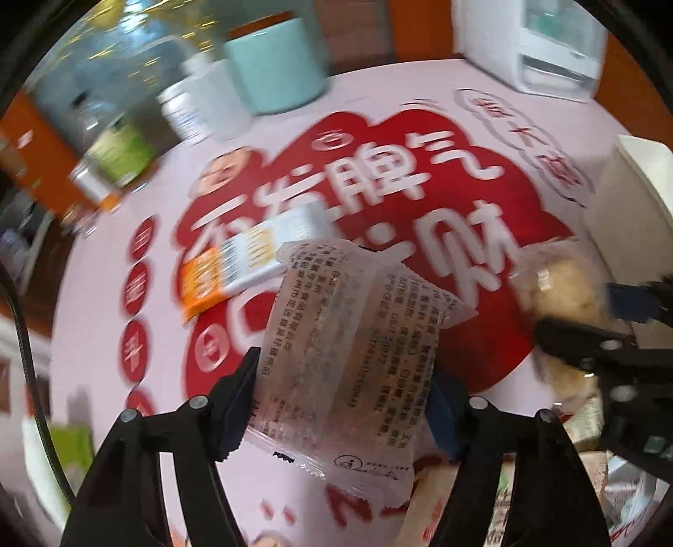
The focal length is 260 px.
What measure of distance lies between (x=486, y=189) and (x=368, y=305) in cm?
15.6

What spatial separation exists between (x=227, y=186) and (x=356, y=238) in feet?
0.50

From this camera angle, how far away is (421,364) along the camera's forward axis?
90 mm

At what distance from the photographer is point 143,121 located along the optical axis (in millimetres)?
277

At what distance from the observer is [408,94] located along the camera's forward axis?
0.817 feet

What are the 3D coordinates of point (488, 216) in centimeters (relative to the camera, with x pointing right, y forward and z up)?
(11.3, 16.2, 5.1)

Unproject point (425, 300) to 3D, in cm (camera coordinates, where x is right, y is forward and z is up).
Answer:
(3.5, 9.7, -0.6)

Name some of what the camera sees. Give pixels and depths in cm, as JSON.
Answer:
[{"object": "frosted printed snack packet", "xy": [348, 336], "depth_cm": 9.4}, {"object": "orange-and-white snack bar", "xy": [252, 261], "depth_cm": 16.2}]

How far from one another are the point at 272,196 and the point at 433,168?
140 mm

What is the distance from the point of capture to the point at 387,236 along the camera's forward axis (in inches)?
6.75

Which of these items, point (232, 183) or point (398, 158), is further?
point (232, 183)

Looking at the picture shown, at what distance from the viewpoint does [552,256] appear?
0.09 m

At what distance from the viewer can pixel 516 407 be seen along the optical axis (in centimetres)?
11.0

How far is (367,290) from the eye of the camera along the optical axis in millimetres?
98

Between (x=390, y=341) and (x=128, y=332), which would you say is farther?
(x=128, y=332)

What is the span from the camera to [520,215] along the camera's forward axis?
15.6cm
